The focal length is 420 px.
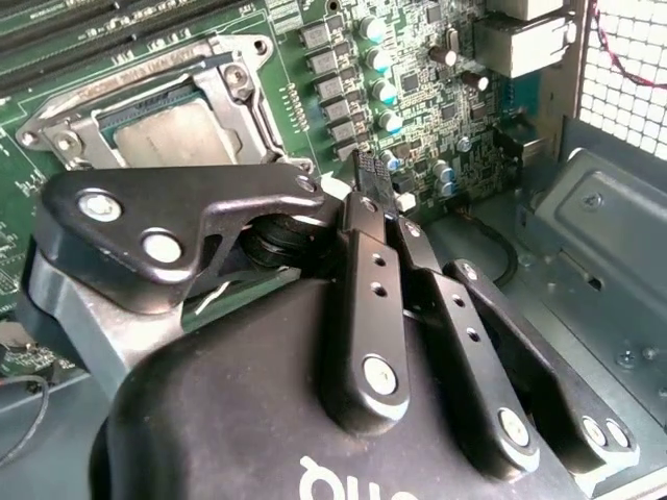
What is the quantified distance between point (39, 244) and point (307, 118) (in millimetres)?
134

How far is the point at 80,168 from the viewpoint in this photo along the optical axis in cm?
16.6

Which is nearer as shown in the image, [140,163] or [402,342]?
[402,342]

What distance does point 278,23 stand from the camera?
159 millimetres

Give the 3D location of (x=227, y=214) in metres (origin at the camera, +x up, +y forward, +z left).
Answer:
(0.008, 0.093, 0.023)

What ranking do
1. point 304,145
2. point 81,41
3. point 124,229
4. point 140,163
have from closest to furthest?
point 124,229
point 81,41
point 140,163
point 304,145

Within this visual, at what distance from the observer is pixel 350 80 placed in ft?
0.591

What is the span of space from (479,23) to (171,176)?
0.511 ft

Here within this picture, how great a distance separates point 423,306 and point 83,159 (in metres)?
0.145

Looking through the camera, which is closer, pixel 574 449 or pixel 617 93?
pixel 574 449

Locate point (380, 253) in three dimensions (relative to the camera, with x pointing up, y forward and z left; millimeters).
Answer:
(-1, 103, -12)

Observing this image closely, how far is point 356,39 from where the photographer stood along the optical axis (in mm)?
171

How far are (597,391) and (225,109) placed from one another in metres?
0.181

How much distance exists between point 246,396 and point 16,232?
0.571ft

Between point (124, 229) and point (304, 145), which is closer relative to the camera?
point (124, 229)

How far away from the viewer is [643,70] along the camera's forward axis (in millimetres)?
140

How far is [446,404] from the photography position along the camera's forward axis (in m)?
0.080

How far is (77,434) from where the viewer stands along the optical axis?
0.667ft

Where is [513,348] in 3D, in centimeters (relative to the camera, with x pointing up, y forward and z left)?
(-2.7, 10.9, -4.8)

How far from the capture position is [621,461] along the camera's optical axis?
0.086 m

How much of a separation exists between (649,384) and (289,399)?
0.496 feet

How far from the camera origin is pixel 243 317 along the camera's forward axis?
7.5 centimetres

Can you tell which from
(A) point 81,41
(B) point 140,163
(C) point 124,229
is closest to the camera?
(C) point 124,229
